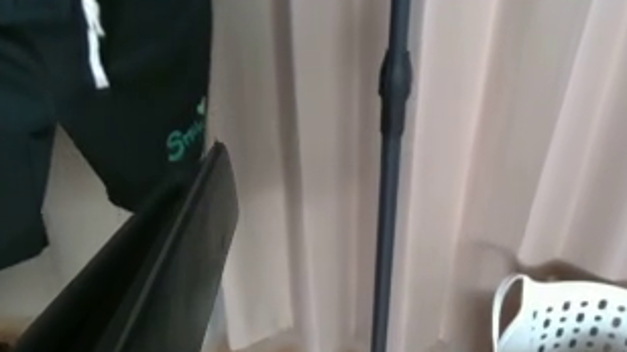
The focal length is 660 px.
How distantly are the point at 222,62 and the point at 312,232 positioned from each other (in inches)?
13.23

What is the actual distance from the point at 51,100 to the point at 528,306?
2.529 ft

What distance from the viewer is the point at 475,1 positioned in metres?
0.883

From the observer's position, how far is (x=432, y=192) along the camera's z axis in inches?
42.10

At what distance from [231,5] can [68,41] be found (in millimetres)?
290

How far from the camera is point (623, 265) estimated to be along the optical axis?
3.562 ft

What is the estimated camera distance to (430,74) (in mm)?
922

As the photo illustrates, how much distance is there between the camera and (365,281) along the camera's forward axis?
49.85 inches

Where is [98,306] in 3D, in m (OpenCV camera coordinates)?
(-0.032, 0.020, 0.104)

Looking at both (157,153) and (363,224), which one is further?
(363,224)

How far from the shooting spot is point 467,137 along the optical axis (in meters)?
1.036

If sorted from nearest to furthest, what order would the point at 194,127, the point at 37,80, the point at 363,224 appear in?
the point at 37,80 < the point at 194,127 < the point at 363,224

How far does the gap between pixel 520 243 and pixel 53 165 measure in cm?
79.6

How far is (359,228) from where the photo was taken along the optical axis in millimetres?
1195

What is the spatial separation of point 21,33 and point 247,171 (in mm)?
499

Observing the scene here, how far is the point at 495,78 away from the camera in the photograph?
974 millimetres

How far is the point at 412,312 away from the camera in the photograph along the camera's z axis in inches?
49.25

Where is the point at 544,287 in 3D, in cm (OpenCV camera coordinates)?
(39.6, 19.3, 106.6)

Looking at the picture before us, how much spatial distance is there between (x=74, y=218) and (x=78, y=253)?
82 millimetres

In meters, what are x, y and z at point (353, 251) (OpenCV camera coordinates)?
(0.077, 0.142, 1.226)

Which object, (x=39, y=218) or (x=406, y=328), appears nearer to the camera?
(x=39, y=218)

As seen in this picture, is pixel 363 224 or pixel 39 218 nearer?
pixel 39 218

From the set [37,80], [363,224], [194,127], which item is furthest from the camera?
[363,224]
